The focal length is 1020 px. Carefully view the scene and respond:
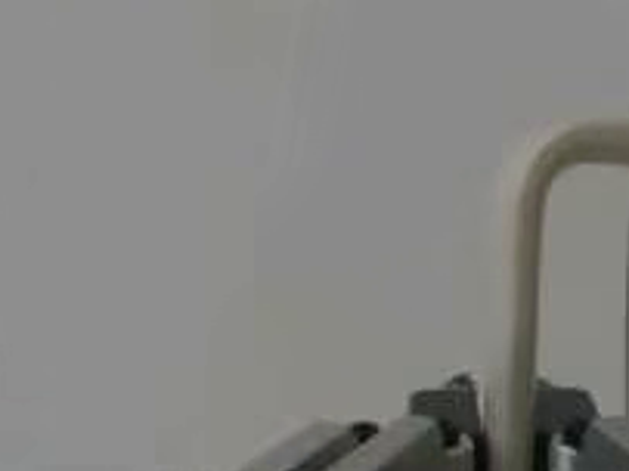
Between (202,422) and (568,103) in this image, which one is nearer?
(568,103)

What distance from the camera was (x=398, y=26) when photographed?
0.501 meters

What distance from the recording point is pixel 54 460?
544 millimetres

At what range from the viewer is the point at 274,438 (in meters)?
0.526

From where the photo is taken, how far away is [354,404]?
519 mm

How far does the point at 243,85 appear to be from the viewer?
51.4 cm

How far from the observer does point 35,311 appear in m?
0.540

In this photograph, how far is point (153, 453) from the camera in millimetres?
536

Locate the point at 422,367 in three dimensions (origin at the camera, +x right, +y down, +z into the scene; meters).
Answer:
(0.055, 0.065, 0.513)

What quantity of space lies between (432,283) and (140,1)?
0.202 m

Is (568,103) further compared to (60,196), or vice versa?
(60,196)

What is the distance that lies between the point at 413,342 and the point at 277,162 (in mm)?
112

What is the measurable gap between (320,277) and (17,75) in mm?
183

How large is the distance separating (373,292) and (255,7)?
15.3 cm

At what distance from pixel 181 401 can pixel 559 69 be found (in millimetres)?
251

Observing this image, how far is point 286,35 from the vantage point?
20.05 inches

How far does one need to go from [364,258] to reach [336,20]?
0.119 m

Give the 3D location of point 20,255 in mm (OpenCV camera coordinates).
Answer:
(-145, 9, 539)

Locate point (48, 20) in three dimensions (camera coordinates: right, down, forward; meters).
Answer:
(-0.132, -0.109, 0.527)

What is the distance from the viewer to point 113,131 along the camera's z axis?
52.6 centimetres
